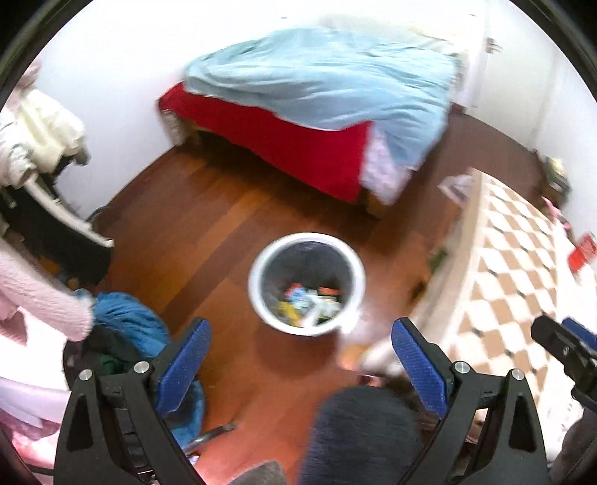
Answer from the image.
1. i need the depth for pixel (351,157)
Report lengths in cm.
69.8
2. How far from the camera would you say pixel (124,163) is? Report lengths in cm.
111.9
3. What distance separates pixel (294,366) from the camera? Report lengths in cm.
64.9
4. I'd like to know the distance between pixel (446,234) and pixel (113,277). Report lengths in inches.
63.9
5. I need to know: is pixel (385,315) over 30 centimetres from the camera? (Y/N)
Y
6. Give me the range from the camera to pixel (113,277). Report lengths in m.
0.887
